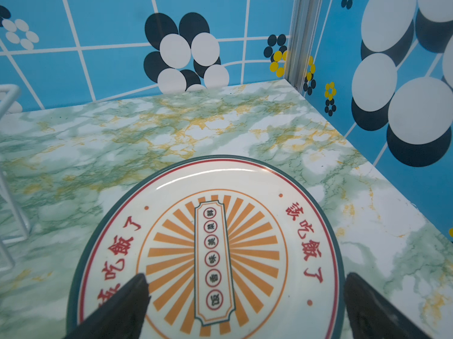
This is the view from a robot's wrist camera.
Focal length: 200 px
Please estimate the fingertips' distance from the plate seen at (224,231). Use a full sentence.
The gap from the gripper tips to the plate seen at (224,231) is around 7.5cm.
